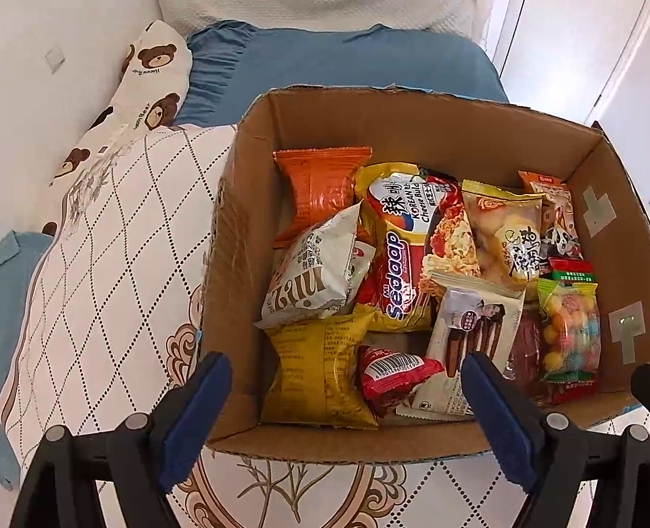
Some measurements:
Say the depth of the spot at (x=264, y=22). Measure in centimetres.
115.6

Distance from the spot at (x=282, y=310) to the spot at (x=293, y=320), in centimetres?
1.2

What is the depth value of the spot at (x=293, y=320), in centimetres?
21.9

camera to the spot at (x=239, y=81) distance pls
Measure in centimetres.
101.4

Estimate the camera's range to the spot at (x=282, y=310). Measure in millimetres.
212

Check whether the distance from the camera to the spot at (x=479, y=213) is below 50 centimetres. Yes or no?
Yes.

